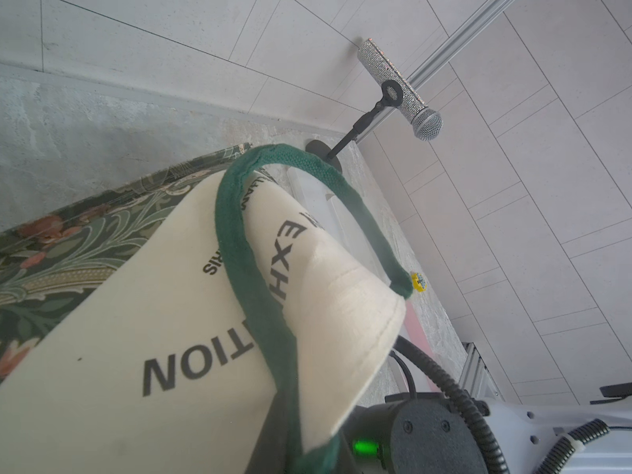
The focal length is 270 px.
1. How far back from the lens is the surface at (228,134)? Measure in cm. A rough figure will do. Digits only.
47
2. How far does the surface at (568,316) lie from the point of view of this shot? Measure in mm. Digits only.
689
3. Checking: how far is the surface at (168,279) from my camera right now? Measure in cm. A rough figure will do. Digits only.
13
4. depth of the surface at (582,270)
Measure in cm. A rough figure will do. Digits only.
66
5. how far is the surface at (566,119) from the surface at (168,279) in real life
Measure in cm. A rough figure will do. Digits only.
85
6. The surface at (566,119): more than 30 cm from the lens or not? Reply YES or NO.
YES.
